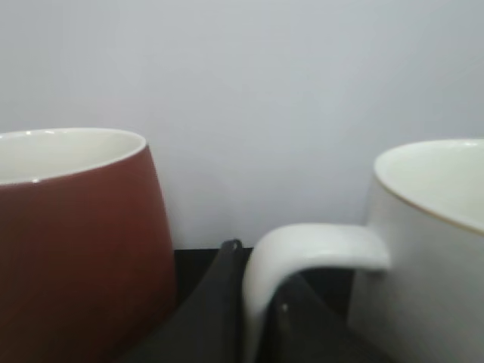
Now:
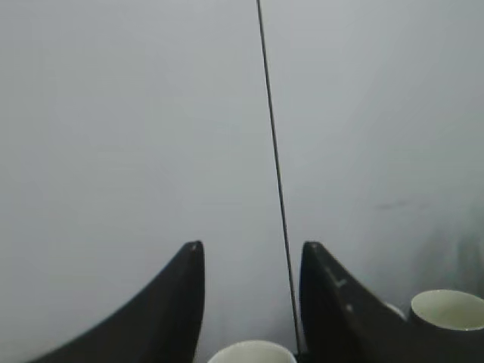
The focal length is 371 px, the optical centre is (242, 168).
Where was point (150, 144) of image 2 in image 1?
out of view
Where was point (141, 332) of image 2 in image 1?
on the gripper
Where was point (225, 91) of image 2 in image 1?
out of view
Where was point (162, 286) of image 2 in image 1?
on the gripper
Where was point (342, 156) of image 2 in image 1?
out of view
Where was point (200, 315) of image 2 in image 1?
on the gripper
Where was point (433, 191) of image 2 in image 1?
out of view
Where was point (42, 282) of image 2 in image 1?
out of view
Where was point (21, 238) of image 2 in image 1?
out of view
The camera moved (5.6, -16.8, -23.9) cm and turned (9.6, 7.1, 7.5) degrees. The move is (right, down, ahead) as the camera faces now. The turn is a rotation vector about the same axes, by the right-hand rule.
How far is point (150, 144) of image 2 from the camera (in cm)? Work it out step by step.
Same point in image 1: out of view, so can't triangulate
Depth by eye ≈ 42.7 cm
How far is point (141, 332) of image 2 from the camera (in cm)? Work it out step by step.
Same point in image 1: it moves with the camera, so can't triangulate
Depth by eye ≈ 7.0 cm
